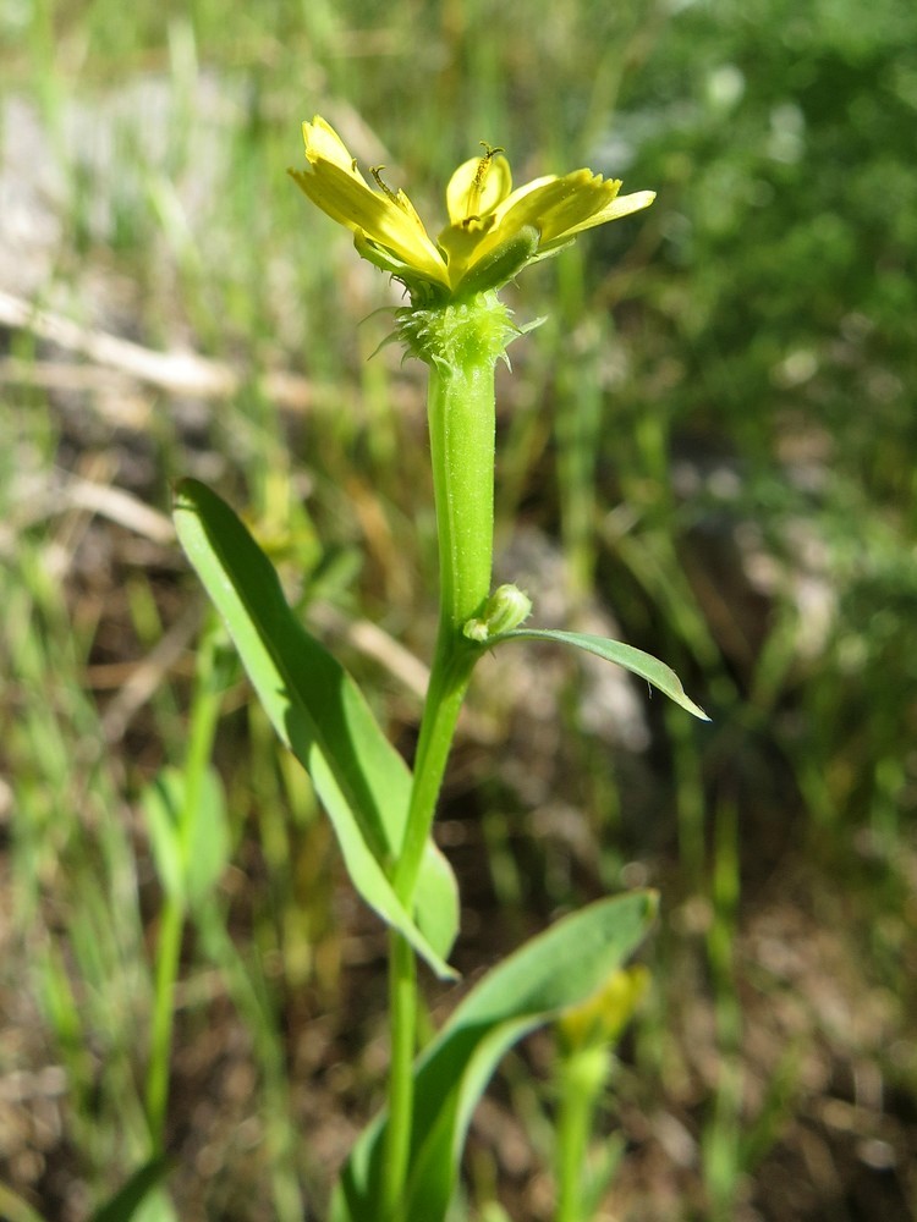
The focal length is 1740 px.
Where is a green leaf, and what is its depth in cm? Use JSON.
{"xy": [318, 719], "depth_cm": 11.0}
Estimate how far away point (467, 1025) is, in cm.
12.4
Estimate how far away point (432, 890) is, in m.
0.115
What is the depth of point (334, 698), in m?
0.110
